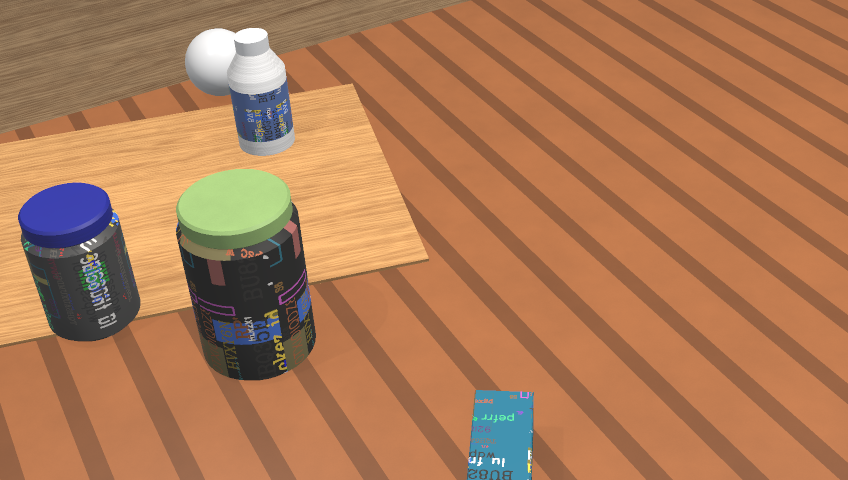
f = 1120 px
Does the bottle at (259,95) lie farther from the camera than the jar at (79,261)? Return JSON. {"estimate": true}
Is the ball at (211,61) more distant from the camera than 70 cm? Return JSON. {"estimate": true}
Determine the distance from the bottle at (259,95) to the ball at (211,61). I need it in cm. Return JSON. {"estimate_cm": 11.3}
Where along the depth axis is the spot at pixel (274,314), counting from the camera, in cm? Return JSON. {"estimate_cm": 76.8}
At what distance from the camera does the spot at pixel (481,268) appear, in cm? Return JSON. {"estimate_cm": 89.6}
